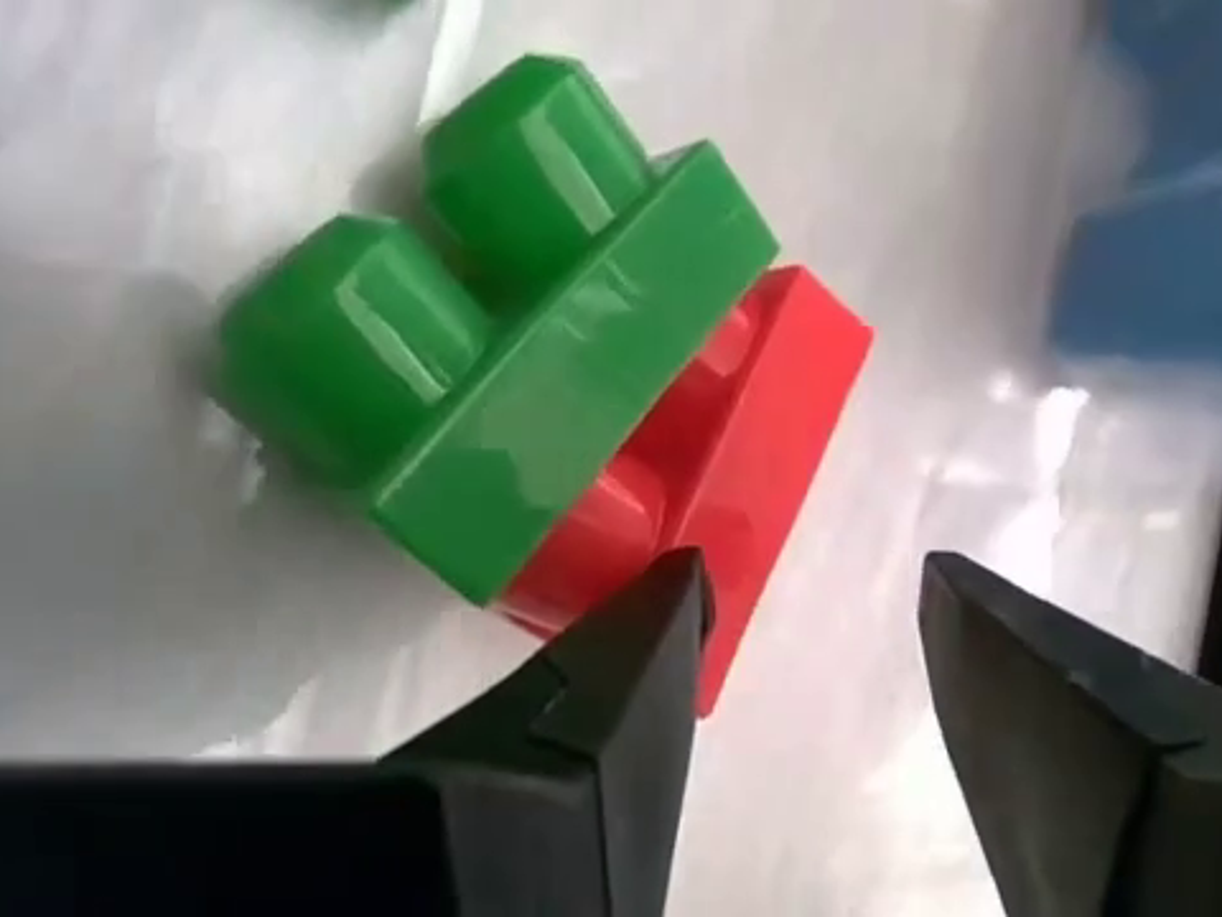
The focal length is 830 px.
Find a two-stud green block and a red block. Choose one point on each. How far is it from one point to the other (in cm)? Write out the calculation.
Two-stud green block: at (451, 390), depth ~ 9.0 cm
Red block: at (706, 480), depth ~ 11.6 cm
Offset in the image plane ~ 2.9 cm
Depth offset = 11.6 - 9.0 = 2.6 cm
Total distance = sqrt(offset in the image plane**2 + depth offset**2) = sqrt(2.9**2 + 2.6**2) = 3.9 cm
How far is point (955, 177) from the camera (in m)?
0.168
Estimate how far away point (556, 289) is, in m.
0.096
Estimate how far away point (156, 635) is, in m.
0.091
